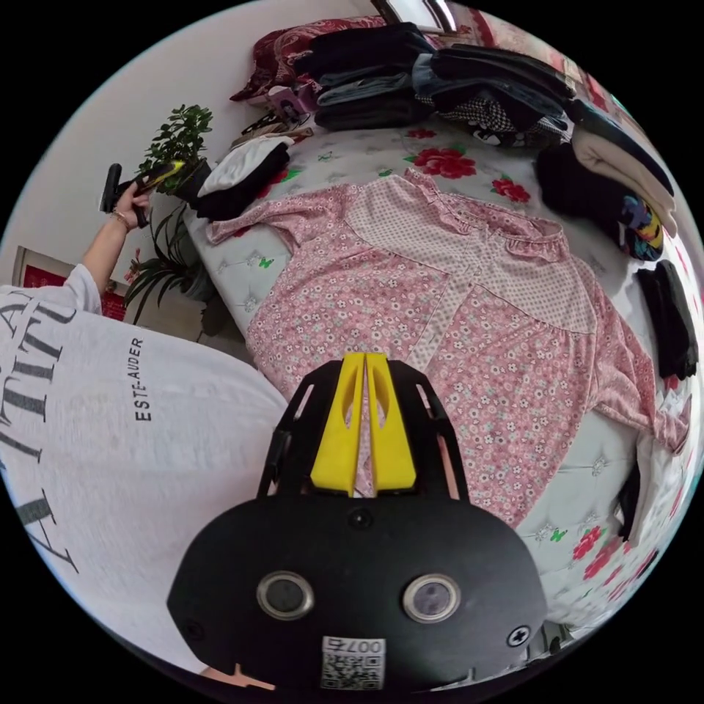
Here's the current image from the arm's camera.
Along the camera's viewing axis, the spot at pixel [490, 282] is 24.3 centimetres out.
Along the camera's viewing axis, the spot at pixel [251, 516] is 4.3 centimetres out.
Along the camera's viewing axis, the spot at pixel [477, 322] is 24.4 centimetres out.
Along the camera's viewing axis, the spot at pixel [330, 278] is 31.8 centimetres out.
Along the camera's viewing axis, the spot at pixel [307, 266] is 32.7 centimetres out.
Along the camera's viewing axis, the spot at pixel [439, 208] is 27.3 centimetres out.
